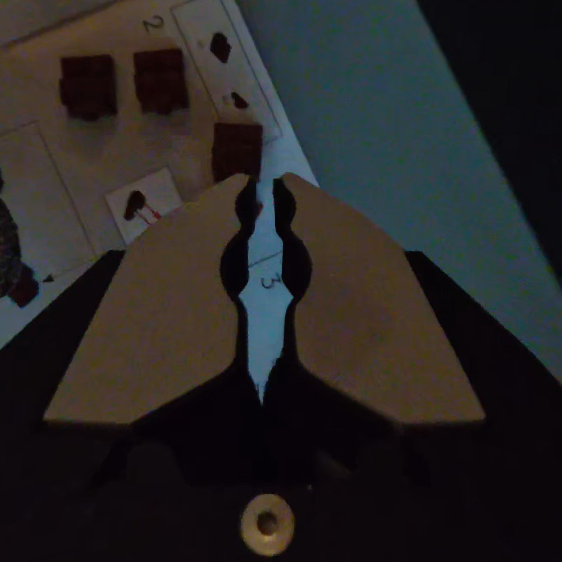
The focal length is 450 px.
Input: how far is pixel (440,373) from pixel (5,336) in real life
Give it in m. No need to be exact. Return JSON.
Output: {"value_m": 0.14}
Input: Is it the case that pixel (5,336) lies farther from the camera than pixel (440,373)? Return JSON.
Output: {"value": true}
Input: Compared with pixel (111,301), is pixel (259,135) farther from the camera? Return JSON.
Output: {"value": true}
